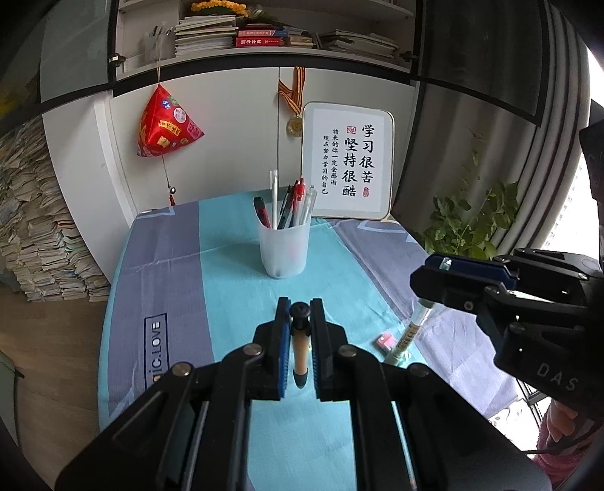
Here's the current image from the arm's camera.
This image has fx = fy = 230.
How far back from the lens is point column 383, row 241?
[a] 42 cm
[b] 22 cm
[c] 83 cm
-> [a] 42 cm
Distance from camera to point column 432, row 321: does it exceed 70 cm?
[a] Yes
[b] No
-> [b] No
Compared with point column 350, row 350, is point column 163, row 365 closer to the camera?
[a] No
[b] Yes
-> [a] No
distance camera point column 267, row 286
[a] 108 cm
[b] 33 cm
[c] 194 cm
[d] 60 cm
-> [b] 33 cm
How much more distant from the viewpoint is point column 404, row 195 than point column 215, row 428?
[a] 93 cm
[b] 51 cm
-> [a] 93 cm
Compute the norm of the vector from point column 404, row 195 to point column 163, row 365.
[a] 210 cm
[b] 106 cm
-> [b] 106 cm
